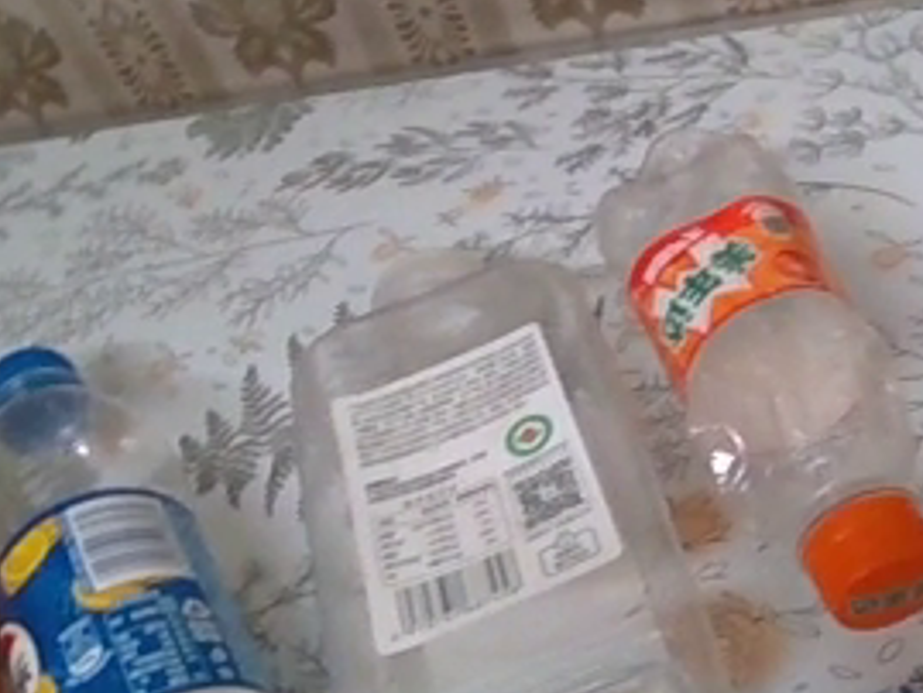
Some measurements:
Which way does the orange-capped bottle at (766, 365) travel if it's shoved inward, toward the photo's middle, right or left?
left
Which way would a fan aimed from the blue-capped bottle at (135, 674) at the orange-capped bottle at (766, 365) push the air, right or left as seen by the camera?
right
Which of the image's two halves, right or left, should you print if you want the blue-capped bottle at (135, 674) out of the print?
right
